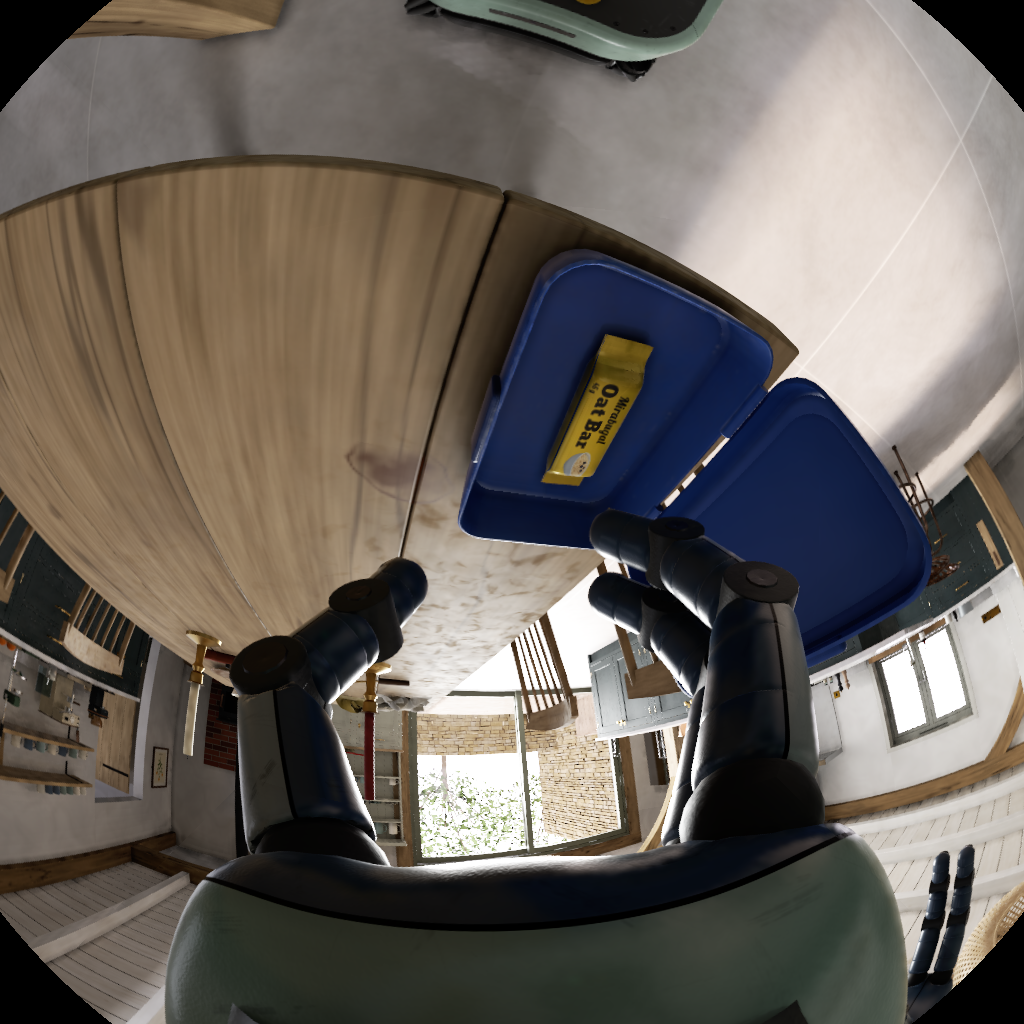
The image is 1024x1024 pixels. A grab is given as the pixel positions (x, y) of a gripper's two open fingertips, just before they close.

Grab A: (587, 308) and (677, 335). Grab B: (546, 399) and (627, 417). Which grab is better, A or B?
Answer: B

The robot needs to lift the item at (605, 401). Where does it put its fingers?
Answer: [[537, 405], [634, 415]]

